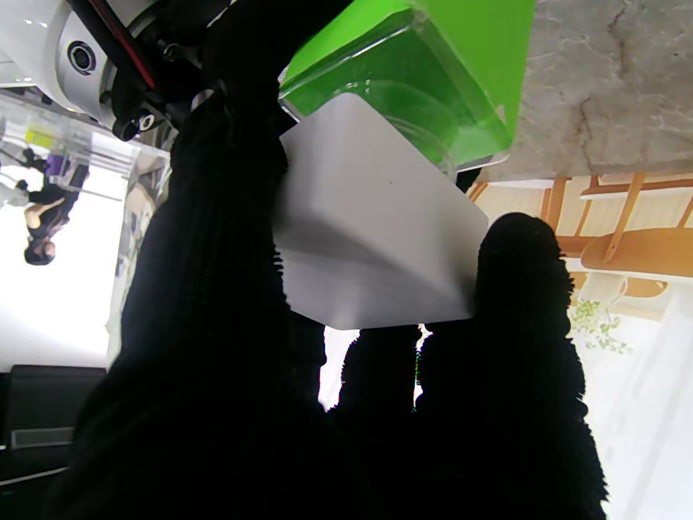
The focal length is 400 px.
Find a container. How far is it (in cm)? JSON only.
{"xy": [413, 73], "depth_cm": 12.1}
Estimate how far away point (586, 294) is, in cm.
46.9
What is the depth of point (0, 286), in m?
3.02
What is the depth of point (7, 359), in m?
3.19
